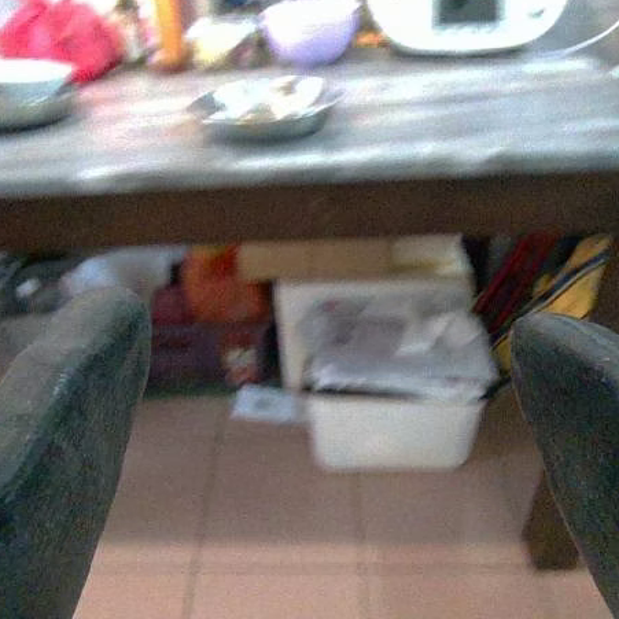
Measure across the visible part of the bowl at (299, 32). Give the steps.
Physical span ≈ 13.6 cm
Endpoints: (266, 37), (358, 26)
Apparent span = √((358 - 266)² + (37 - 26)²) = 93 px
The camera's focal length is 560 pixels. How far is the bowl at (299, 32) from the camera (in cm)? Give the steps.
Depth = focal length × physical span / apparent span = 560 × 13.6 / 93 = 81.9 cm
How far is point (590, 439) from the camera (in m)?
0.08
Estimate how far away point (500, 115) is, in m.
0.57
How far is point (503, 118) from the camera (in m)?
0.56
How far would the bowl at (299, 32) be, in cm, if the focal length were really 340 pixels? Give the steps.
Depth = focal length × physical span / apparent span = 340 × 13.6 / 93 = 49.7 cm
